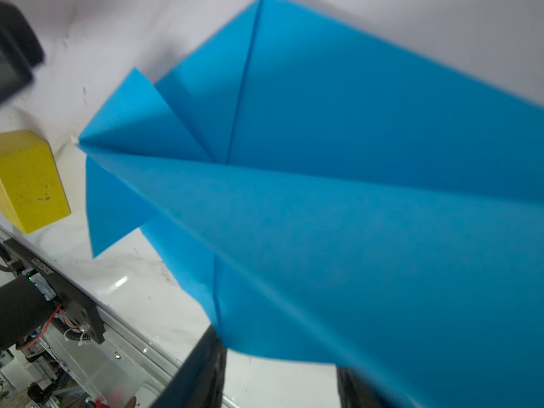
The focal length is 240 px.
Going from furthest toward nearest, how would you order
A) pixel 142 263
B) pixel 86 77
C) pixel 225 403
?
pixel 225 403, pixel 142 263, pixel 86 77

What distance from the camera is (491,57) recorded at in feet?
0.15

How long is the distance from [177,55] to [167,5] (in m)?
0.01

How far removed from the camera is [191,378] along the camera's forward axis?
0.220 feet

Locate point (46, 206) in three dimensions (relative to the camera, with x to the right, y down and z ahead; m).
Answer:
(-0.164, 0.002, 0.179)

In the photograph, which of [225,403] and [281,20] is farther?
[225,403]

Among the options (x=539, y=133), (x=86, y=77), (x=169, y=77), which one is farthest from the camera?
(x=86, y=77)

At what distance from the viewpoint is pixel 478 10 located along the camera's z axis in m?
0.04

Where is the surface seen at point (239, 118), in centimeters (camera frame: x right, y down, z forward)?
(-1.0, -2.5, 7.3)

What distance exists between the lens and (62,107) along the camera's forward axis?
0.14 meters

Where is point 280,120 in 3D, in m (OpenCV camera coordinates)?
(0.003, -0.023, 0.068)

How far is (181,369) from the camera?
2.77 inches

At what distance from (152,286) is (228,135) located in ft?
0.49

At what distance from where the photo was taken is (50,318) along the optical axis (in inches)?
11.99

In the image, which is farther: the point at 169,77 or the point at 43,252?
the point at 43,252

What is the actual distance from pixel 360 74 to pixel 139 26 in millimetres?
77

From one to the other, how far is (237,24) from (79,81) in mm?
97

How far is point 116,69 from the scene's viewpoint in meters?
0.10

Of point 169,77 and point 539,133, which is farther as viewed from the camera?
point 169,77

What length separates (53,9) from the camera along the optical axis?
0.331 ft

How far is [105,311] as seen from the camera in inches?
10.90

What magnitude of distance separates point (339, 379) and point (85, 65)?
16.1 centimetres

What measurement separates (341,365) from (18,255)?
43.6 centimetres
